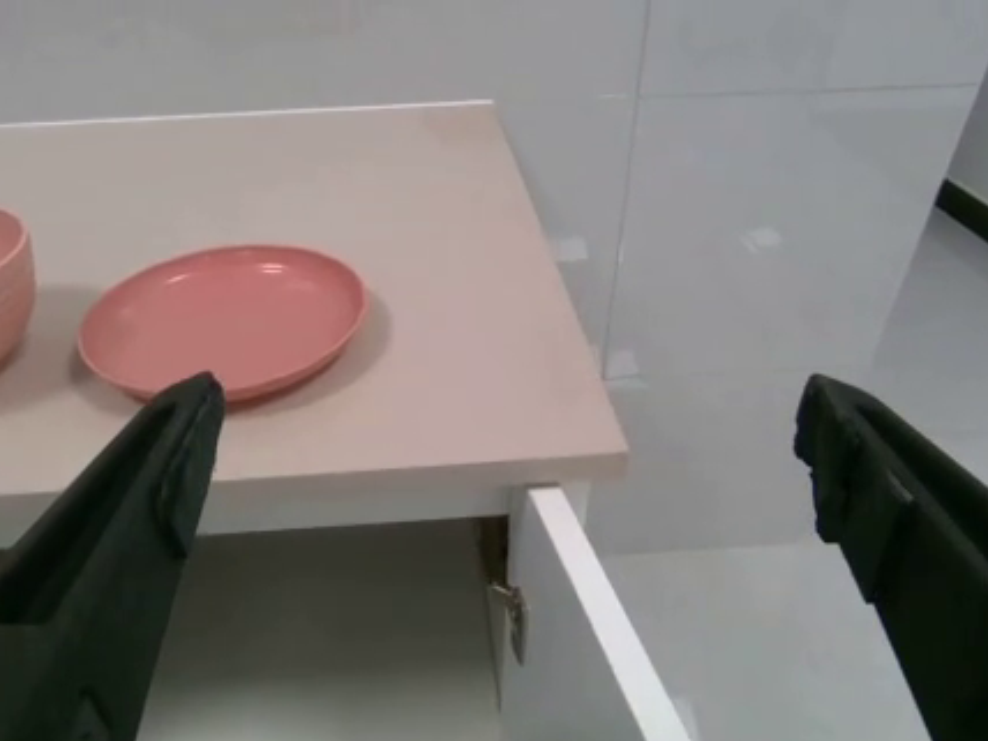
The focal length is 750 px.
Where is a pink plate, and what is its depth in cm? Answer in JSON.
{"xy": [243, 312], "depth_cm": 47.0}
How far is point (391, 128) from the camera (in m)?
0.710
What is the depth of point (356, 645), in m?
0.692
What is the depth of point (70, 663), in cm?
7.4
